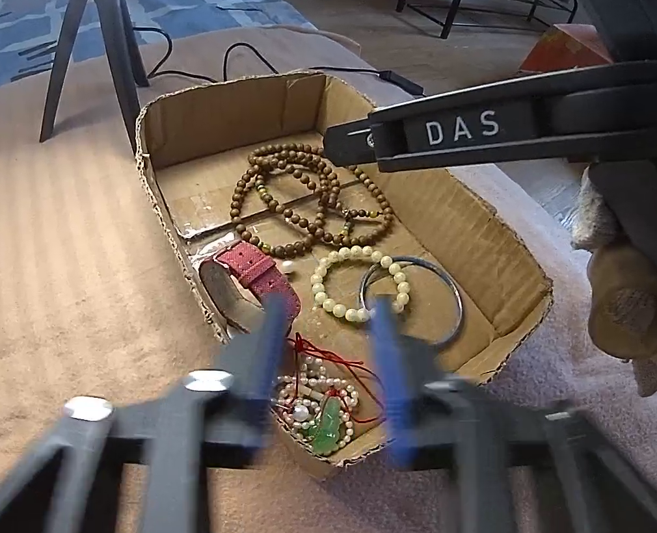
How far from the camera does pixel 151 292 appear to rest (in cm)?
23.1

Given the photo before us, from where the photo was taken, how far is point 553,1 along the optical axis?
6.243ft

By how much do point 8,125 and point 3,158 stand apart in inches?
2.18

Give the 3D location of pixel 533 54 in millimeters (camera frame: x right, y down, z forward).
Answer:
(812, -794, 1253)

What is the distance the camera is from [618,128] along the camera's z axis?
6.3cm

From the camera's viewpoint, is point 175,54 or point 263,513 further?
point 175,54

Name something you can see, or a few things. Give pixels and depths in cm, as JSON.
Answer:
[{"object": "pink-strapped watch", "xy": [253, 275], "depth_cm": 18.1}]

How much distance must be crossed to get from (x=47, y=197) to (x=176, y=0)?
513mm

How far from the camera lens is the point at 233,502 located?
0.17 meters

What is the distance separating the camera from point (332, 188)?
11.55 inches

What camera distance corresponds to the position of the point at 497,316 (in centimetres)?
24.9

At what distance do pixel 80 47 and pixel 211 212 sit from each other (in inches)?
15.31

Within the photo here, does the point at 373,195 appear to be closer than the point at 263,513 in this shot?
No

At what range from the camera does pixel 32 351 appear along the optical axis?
0.19 meters

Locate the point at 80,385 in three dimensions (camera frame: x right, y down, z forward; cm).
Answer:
(-13.6, 7.2, 18.6)

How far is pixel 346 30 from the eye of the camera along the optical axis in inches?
52.19

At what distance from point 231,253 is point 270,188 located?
0.374 feet

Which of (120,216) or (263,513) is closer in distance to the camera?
(263,513)
